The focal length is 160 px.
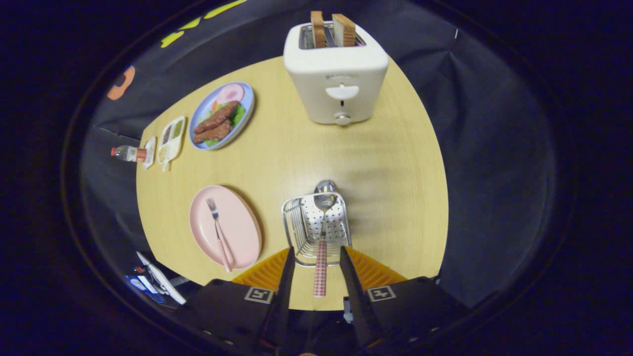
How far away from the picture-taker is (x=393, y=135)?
0.926 ft

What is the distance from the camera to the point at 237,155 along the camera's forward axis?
0.306 meters

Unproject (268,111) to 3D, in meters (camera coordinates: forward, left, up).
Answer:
(0.309, 0.117, 0.179)

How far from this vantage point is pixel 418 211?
0.262m

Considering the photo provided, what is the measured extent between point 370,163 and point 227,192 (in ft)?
0.949

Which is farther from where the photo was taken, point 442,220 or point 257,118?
point 257,118

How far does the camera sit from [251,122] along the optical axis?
31.0 centimetres

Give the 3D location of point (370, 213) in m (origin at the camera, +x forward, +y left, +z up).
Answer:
(0.271, -0.089, -0.067)

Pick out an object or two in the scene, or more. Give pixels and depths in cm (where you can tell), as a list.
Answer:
- matching red-checked handle (320, 262): 14.8 cm
- silver wire cutlery holder (316, 227)
- oval pink plate (242, 232): 28.4 cm
- round pale wooden table (395, 207): 26.8 cm
- cream two-slot toaster (336, 73): 13.4 cm

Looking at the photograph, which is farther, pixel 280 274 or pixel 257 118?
pixel 257 118

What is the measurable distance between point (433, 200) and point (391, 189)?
10.2 cm

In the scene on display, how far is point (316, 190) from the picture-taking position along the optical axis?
10.97 inches

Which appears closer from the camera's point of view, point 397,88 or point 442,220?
point 442,220

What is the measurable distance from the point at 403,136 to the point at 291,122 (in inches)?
9.11

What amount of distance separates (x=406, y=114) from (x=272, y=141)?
0.972 feet

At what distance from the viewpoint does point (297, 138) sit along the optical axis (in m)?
0.298

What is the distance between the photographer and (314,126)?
297 millimetres

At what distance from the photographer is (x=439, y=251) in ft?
0.802
